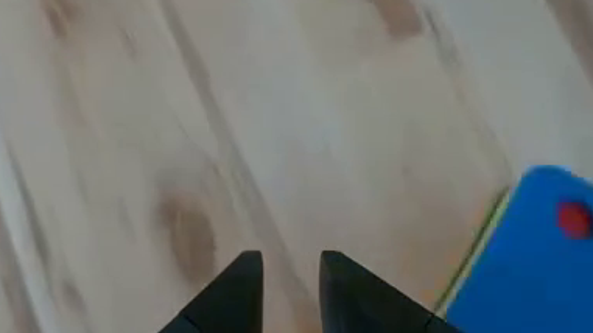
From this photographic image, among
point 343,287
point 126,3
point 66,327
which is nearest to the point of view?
point 343,287

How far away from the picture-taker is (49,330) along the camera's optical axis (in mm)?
177

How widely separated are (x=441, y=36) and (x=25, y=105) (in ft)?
0.54

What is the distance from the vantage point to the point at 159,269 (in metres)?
0.18

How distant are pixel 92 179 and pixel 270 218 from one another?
7.0 centimetres

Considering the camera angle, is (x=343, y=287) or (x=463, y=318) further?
(x=463, y=318)

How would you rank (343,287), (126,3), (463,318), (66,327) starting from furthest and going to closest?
(126,3) → (66,327) → (463,318) → (343,287)

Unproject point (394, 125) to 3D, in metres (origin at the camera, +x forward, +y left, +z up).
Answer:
(0.188, -0.035, 0.015)

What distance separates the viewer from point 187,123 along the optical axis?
0.625ft

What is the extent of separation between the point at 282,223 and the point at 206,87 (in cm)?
6.0

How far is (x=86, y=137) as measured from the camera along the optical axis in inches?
7.49

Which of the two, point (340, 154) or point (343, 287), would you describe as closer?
point (343, 287)

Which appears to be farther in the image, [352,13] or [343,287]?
[352,13]

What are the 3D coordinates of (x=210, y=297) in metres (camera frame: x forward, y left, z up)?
(0.079, 0.014, -0.021)

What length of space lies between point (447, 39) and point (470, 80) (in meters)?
0.02

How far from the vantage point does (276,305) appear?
6.99 inches

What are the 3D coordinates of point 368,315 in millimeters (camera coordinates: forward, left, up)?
(76, -10, -22)

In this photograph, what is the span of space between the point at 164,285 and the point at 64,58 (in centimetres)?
9.9

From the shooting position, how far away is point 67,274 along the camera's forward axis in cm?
18.1

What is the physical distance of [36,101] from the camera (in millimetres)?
194

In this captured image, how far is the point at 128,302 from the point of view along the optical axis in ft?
0.59

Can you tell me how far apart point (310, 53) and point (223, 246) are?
79mm

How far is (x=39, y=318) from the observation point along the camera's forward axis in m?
0.18
